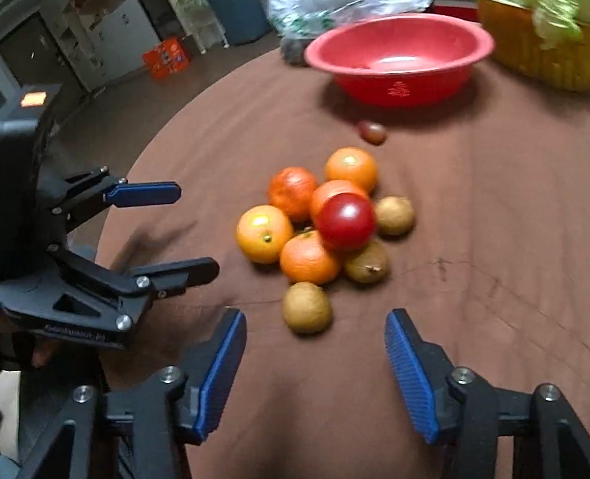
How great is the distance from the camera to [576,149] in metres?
0.178

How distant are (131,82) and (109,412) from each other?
4.094 m

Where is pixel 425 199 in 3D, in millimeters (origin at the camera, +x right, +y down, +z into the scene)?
(90, -28, 202)

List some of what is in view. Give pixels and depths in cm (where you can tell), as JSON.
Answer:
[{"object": "red basin", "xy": [399, 58], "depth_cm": 32.9}, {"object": "yellow basin", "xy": [560, 51]}, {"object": "red tomato", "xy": [345, 214], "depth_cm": 15.2}]

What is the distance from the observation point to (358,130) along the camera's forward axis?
26.2 cm

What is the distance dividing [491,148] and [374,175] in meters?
0.109

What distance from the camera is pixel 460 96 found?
262mm

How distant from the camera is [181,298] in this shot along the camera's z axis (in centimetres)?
22.0

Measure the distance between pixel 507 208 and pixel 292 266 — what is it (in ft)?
0.487

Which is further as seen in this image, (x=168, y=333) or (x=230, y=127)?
(x=230, y=127)

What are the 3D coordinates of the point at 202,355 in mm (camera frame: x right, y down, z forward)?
(-29, 36, 89)

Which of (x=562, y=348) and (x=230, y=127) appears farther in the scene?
(x=230, y=127)

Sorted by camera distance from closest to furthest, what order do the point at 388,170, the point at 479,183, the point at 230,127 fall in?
the point at 479,183, the point at 388,170, the point at 230,127

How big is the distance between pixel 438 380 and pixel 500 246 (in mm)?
129

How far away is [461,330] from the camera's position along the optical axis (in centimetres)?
14.3

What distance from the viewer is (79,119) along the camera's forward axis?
3220mm

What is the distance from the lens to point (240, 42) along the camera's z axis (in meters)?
2.260

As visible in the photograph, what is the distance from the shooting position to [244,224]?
19.8cm
